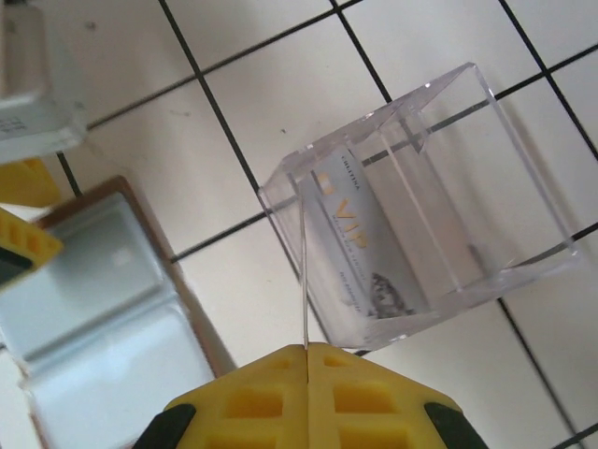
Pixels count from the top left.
- Check whether the distance from the camera to the point at (239, 273) is below 0.5 m. Answer yes or no.
- yes
- Kindly provide the distance between the point at (327, 13) and the point at (504, 192). Report lengths in m. Tell me briefly.
- ~0.161 m
- From where this photo was taken, how far away is the point at (81, 205) in m? Tell me briefly.
- 0.219 m or so.
- Is the point at (327, 13) more distant from the camera than 0.1 m? Answer yes or no.
- yes
- Estimate the camera's range to the point at (155, 286). Report lengths in m. Answer in a sentence.
- The camera is 0.212 m from the point at (155, 286).
- Estimate the real-world distance between the point at (563, 108) and the point at (81, 205). Report lengths in m. Answer in a sentence.
- It's about 0.306 m.
- So how far away from us is the point at (432, 349) in this picture in m? Tell me briefly.
- About 0.217 m.
